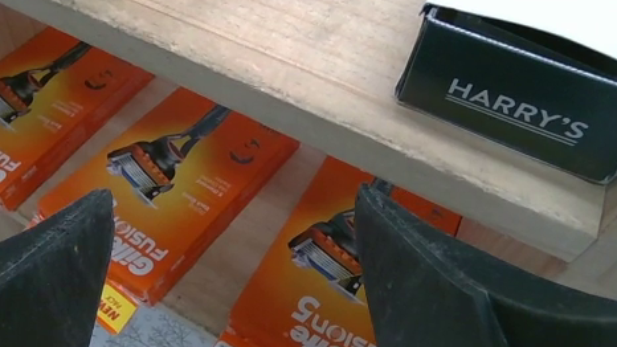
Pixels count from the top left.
Prompt: Suppose you skip the orange pack near <189, 164> except when it is nearer the camera than the top tier near <289, 21>. Do you skip the orange pack near <189, 164>?
Response: yes

Prompt: Assuming they are the same real size, which would fill more of this camera's frame, the orange pack near <189, 164> or the top tier near <289, 21>?
Response: the top tier

Prompt: For an observer opposite the camera and looking at it, does the orange pack near <189, 164> appear to the right of the top tier near <289, 21>?
Response: yes

Prompt: If the top tier near <289, 21> is to end up where the orange pack near <189, 164> is now, must it go left or right in the camera view?
Response: left

